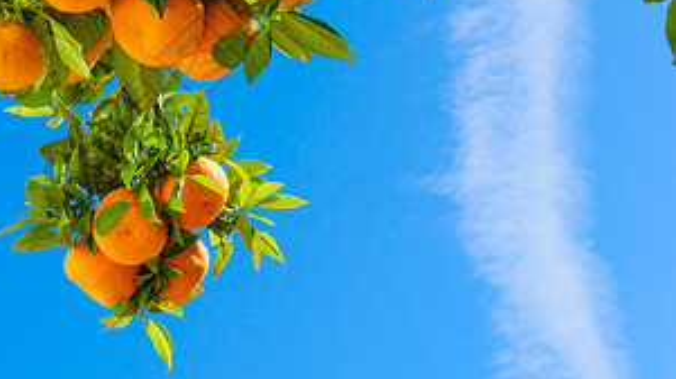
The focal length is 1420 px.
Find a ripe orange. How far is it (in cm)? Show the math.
Pixel: (158, 28)
Opposite edges: (111, 25), (203, 23)
Size in pixels = √((203 − 111)² + (25 − 23)²) = 92 px
Real size ≈ 7.1 cm
Depth = focal length × real size ÷ size in pixels = 1420 × 7.1 ÷ 92 = 109.6 cm
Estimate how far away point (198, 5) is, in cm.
111.0
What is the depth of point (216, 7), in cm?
112.9
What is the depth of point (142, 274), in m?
1.459
